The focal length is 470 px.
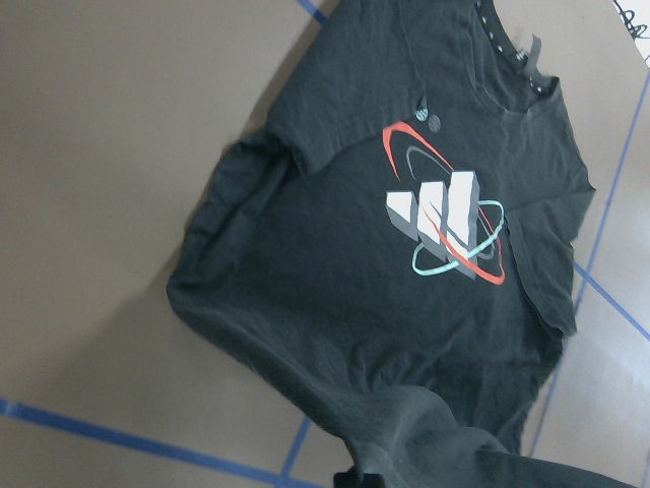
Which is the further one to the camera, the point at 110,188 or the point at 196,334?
the point at 196,334

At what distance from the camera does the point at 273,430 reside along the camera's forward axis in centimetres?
43.5

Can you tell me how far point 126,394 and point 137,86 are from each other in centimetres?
23.4

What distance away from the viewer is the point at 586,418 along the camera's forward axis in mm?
755

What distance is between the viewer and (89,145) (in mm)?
340

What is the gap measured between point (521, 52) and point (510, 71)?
3.7 centimetres

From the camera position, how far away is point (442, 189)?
1.781 feet

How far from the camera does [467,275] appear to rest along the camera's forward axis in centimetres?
56.7

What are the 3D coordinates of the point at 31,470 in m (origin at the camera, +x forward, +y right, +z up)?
(0.327, -0.205, -0.156)

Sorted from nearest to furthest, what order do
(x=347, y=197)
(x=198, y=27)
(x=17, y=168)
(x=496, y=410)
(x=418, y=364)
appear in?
(x=17, y=168) → (x=198, y=27) → (x=347, y=197) → (x=418, y=364) → (x=496, y=410)

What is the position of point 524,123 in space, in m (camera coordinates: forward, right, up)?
(0.619, 0.261, 0.162)

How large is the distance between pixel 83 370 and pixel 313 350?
19.1cm

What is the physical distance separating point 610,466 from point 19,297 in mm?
922

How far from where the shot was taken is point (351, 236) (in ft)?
1.519

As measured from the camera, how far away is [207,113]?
15.26 inches

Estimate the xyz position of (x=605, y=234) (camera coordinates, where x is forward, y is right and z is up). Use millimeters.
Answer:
(763, 453, 20)

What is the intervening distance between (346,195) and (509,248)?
0.886ft

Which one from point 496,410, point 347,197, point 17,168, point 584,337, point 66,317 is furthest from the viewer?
point 584,337

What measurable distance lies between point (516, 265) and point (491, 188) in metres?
0.112

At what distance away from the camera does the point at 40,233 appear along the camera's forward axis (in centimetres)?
32.4

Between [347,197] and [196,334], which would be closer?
[196,334]

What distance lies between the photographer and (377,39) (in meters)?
0.480
